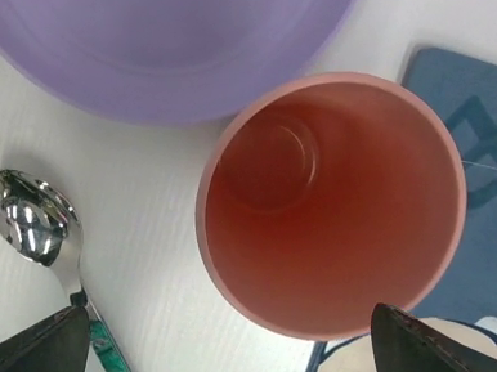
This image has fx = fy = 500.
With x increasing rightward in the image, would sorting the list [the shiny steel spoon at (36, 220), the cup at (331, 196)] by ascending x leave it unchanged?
Yes.
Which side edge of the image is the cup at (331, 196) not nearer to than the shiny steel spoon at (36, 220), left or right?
Left.
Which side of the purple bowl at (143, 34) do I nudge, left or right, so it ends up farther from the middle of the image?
Right.
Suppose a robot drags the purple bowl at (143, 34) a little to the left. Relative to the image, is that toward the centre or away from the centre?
Away from the centre.
